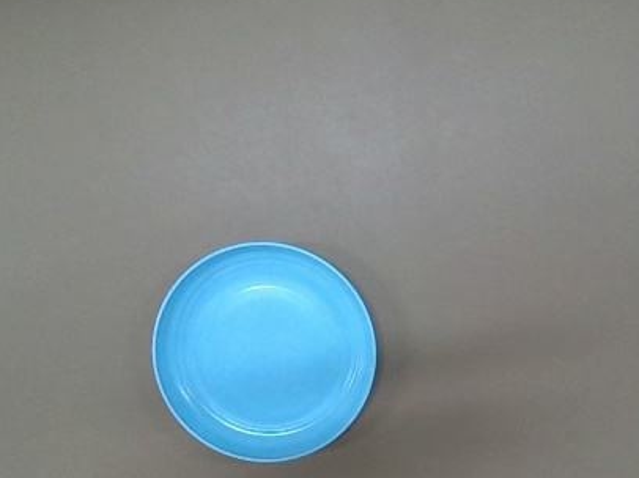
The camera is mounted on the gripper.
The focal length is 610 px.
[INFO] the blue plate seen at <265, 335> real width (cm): 19.6
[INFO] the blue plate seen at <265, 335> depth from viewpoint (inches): 21.8
